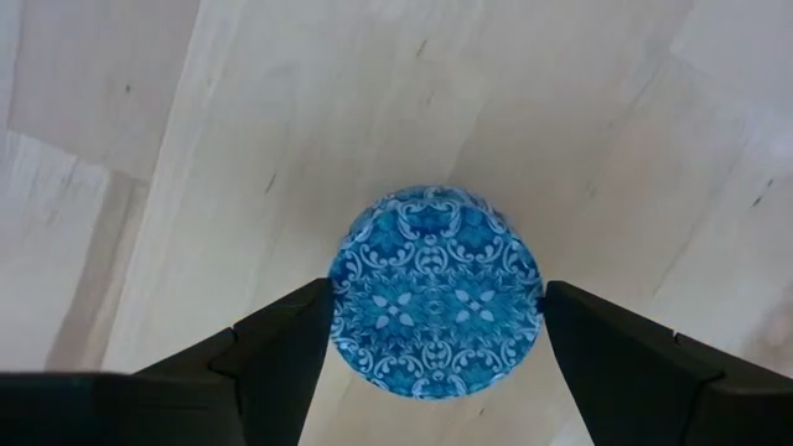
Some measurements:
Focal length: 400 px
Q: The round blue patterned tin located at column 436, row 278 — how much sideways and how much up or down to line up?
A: Left by 0.0 cm; up by 0.4 cm
